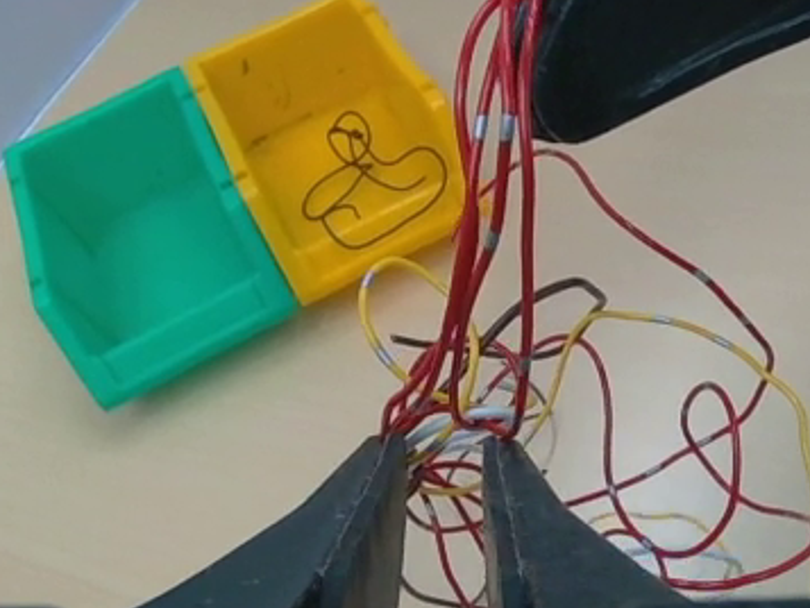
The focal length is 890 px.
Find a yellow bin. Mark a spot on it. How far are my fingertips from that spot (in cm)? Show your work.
Where the fingertips would meet: pixel (441, 452), depth ≈ 14.9 cm
Yellow bin: pixel (336, 132), depth ≈ 59.0 cm
Ahead = object depth - fingertip depth = 59.0 - 14.9 = 44.1 cm
Right of the fingertips ≈ -8.7 cm
Down from the fingertips ≈ -16.4 cm
Straight-line distance = √(ahead² + right² + down²) = √(44.1² + (-8.7)² + (-16.4)²) = 47.8 cm
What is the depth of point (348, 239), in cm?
48.6
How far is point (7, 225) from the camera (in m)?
0.621
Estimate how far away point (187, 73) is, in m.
0.538
